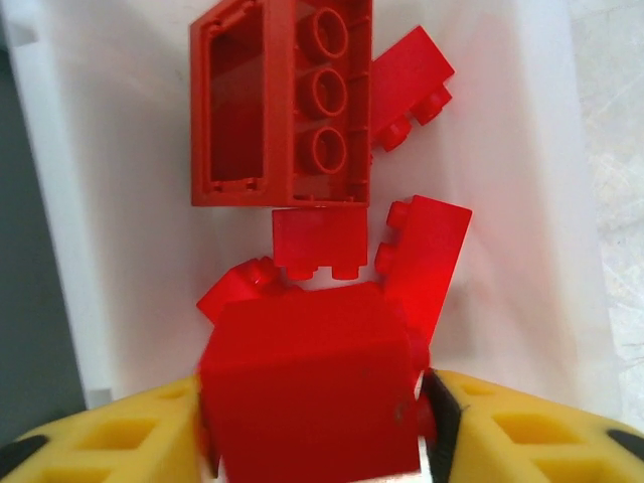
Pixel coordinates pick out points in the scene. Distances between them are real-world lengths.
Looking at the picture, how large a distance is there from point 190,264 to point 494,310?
0.120 m

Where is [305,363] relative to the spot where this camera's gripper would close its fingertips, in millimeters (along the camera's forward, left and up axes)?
(-22, 4, 13)

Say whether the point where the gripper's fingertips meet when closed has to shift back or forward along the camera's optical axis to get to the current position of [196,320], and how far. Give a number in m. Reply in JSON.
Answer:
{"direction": "forward", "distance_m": 0.044}

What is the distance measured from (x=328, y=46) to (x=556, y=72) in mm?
57

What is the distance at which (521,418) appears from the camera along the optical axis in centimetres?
6.9

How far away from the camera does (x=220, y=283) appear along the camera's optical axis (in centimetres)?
13.8

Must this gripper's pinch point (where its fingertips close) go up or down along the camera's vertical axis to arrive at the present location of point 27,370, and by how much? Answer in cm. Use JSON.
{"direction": "down", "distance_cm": 2.5}

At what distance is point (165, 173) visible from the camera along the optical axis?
13.1 centimetres

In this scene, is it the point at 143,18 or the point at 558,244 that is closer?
the point at 558,244

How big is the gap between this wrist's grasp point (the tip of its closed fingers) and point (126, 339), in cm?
5.1

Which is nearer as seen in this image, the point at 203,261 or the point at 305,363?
the point at 305,363

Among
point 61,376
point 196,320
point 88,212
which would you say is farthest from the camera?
point 61,376

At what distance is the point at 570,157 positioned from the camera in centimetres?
8.0

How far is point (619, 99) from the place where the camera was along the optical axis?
0.148 metres

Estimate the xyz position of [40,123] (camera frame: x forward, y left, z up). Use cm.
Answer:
(9.1, 6.4, 2.8)

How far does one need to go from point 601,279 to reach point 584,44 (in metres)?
0.114

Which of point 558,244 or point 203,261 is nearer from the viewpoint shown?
point 558,244

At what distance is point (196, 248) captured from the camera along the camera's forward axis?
0.473 ft

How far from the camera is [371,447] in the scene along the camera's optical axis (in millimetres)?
73

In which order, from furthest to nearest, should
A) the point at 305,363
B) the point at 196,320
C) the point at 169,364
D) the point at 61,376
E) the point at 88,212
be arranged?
1. the point at 61,376
2. the point at 196,320
3. the point at 169,364
4. the point at 88,212
5. the point at 305,363

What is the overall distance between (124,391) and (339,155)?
8.2 centimetres

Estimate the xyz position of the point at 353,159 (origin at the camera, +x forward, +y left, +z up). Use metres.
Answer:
(0.117, -0.011, 0.025)

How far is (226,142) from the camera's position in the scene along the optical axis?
0.416 ft

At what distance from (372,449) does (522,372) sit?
4.53 inches

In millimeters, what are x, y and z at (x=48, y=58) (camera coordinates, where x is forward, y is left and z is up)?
(91, 62, 43)

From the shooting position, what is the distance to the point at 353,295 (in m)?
0.091
